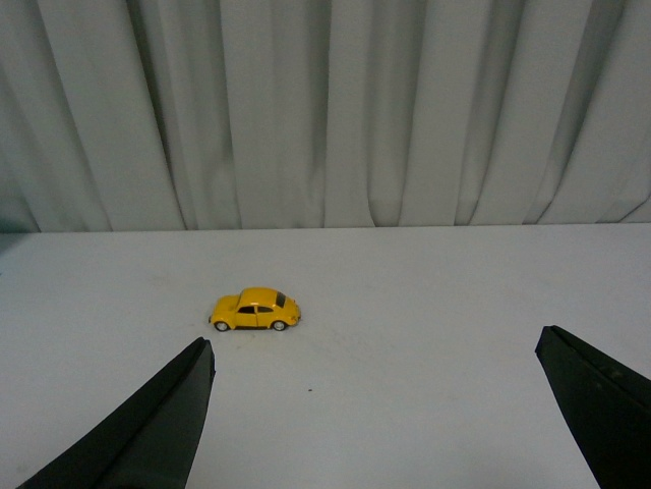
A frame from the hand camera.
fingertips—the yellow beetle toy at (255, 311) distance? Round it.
14 inches

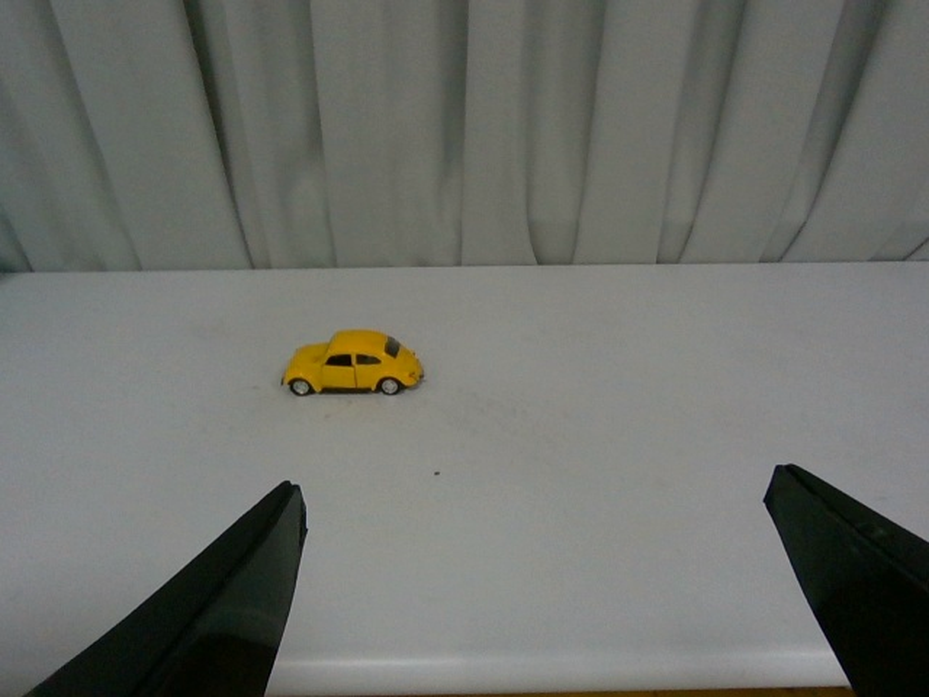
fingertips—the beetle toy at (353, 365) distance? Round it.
15 inches

